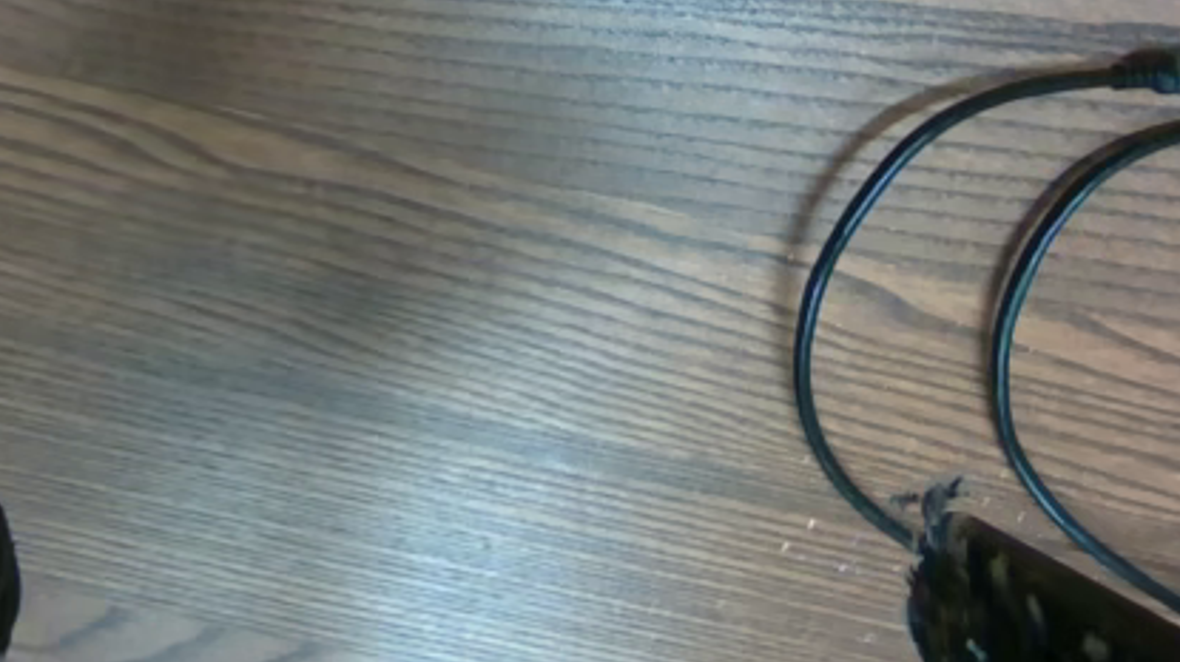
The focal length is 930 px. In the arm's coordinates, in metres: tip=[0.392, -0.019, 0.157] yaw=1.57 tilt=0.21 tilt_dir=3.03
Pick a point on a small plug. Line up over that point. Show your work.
Small plug: at (1172, 69)
Where the gripper would land: (458, 200)
Error right in the picture ≈ 0.192 m
Error up in the picture ≈ 0.038 m
Picture right, in the arm's axes = (cos(yaw), sin(yaw)) = (cos(1.57), sin(1.57)) = (0.001, 1.000)
Picture up, in the arm's axes = (-sin(yaw), cos(yaw)) = (-1.000, 0.001)
Move = error right × picture right + error up × picture up = 0.192 × (0.001, 1.000) + 0.038 × (-1.000, 0.001) = (-0.038, 0.192) m
Target = tip + move = (0.392, -0.019) + (-0.038, 0.192) = (0.354, 0.173) m
Length of the move = √((-0.038)² + 0.192²) = 0.196 m
Already lined up (within 0.02 m)? 0.196 ≥ 0.02, so no
